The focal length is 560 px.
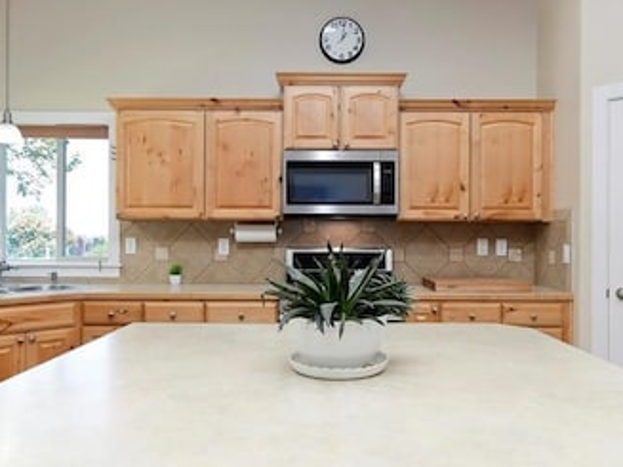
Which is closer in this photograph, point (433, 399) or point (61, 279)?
point (433, 399)

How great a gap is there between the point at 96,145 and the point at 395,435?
12.5 feet

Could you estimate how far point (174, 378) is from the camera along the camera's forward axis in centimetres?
132

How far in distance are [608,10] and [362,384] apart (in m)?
2.99

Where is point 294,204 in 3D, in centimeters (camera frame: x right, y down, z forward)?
(-11, -19, 370)

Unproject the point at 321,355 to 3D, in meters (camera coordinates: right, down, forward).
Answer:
(0.02, 0.29, 1.32)

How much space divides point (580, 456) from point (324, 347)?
2.00ft

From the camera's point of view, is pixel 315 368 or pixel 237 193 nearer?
pixel 315 368

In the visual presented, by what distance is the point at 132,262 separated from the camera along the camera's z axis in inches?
163

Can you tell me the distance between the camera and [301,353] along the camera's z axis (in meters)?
1.36

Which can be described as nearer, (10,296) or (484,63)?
(10,296)

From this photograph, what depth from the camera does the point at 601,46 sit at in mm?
3215

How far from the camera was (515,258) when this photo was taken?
13.2ft

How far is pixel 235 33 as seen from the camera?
411 centimetres

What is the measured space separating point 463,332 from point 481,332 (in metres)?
0.06

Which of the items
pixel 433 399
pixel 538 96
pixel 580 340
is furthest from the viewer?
pixel 538 96

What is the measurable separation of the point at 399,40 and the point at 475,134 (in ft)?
3.10

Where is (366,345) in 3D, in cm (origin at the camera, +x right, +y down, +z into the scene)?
(13, 27, 132)

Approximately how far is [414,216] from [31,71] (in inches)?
117

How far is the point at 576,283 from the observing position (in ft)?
11.0

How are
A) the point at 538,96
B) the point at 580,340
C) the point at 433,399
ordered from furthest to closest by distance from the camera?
the point at 538,96, the point at 580,340, the point at 433,399

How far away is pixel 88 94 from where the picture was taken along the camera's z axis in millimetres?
4147

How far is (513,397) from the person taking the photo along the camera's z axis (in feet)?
3.79
